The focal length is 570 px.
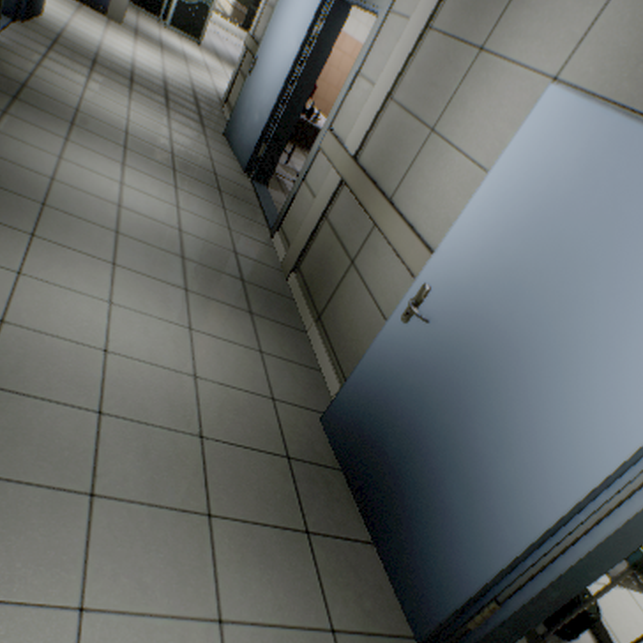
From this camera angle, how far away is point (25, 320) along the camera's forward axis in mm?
2821

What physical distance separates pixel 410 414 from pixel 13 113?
442cm

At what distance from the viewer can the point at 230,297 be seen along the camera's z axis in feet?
13.9

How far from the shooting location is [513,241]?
2541 mm

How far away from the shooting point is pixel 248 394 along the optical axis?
10.8 feet

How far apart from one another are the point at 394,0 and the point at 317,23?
1815 mm

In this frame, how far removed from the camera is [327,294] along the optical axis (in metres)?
4.37

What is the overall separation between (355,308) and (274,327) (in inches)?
25.8

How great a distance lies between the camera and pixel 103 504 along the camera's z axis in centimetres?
211

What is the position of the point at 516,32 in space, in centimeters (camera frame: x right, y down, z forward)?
(104, -152, 340)

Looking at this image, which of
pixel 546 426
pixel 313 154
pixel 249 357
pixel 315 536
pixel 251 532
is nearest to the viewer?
pixel 546 426

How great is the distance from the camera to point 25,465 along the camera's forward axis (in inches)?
82.0

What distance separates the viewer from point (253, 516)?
247cm

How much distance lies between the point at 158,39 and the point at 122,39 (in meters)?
2.19

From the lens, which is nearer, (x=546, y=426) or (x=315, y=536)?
(x=546, y=426)

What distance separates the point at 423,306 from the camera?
114 inches

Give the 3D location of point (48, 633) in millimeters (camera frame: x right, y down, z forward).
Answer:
(-855, 973, 1596)

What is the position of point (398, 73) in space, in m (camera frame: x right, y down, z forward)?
(0.54, -1.74, 4.46)

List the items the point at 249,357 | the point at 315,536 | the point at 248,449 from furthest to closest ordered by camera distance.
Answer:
the point at 249,357 → the point at 248,449 → the point at 315,536

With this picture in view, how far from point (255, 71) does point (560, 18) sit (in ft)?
17.6

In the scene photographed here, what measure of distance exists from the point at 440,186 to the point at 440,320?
1.10 m

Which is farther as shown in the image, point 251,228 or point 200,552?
point 251,228

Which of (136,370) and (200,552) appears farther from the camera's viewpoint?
(136,370)
